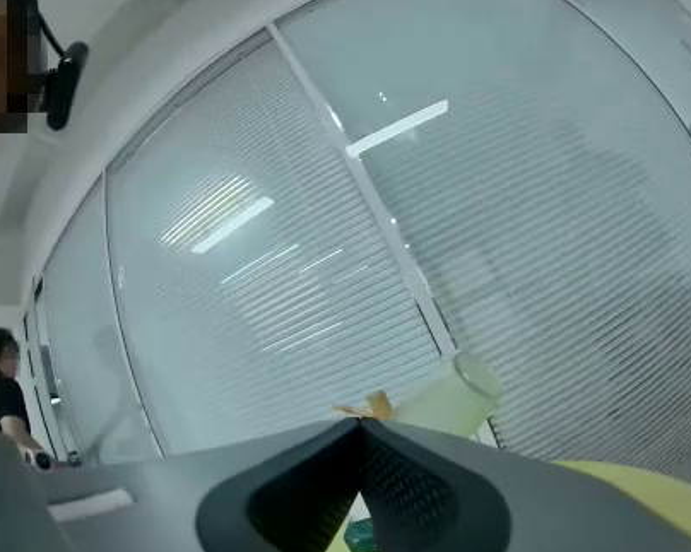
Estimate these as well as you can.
Guess how far the cup @ (x=452, y=404) is from the lens.
=> 27.3 cm.
Guess how far the spot at pixel (x=404, y=91) is from the lens.
=> 65.0 cm.
By how much does the camera's distance to the spot at pixel (x=604, y=363) exceed its distance to the spot at pixel (x=531, y=477)?
=> 36.6 cm.
